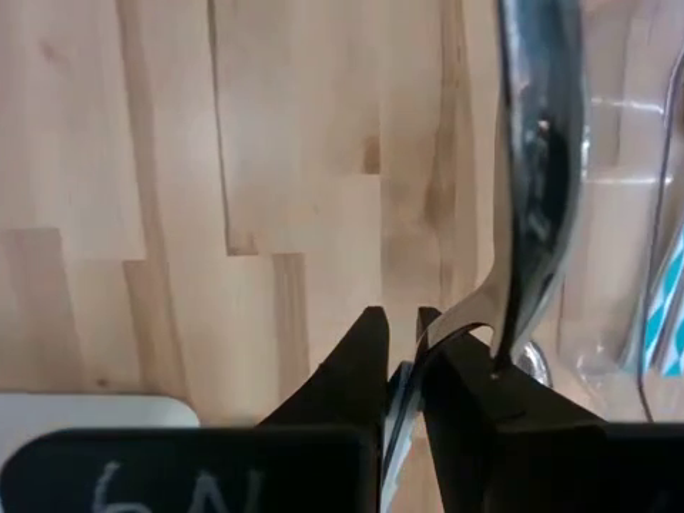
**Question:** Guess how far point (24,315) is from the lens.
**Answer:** Approx. 10.4 inches.

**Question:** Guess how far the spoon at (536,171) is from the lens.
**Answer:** Approx. 2.5 inches.

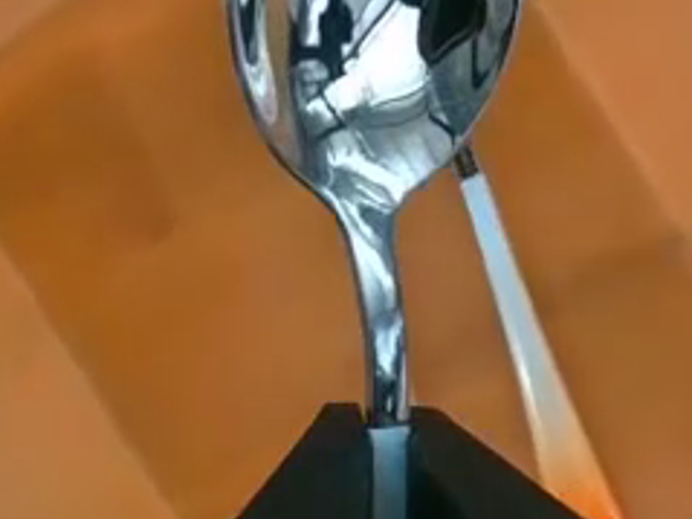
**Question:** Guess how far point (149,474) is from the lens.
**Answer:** Approx. 7.2 inches.

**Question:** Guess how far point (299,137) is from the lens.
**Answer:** Approx. 3.9 inches.

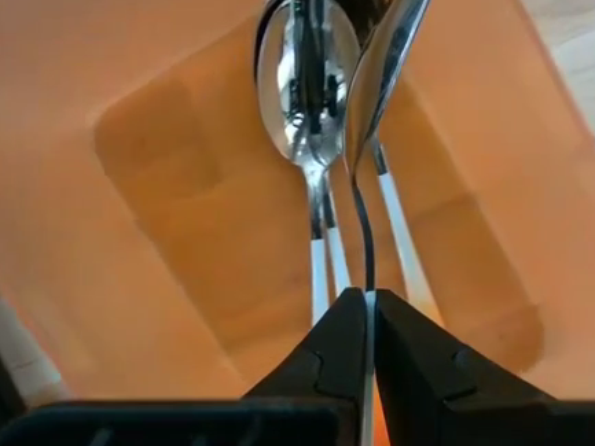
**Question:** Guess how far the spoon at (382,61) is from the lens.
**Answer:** Approx. 3.9 inches.

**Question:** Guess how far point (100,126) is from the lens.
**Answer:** Approx. 6.3 inches.

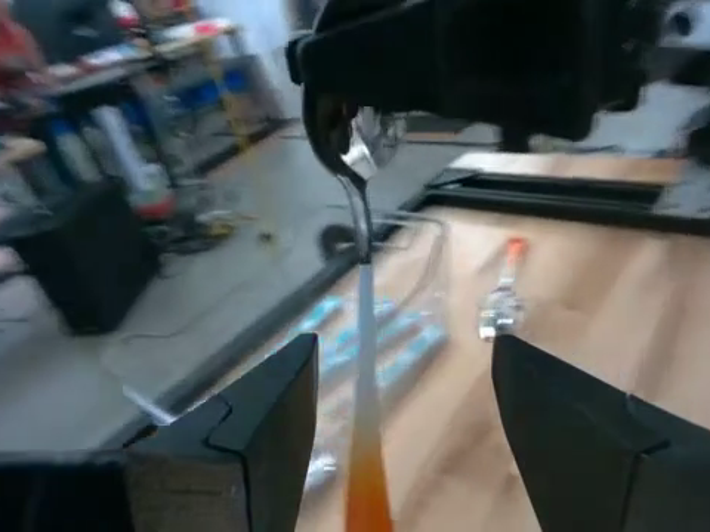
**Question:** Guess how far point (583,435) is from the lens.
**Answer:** Approx. 2.7 inches.

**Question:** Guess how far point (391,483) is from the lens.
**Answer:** Approx. 12.9 inches.

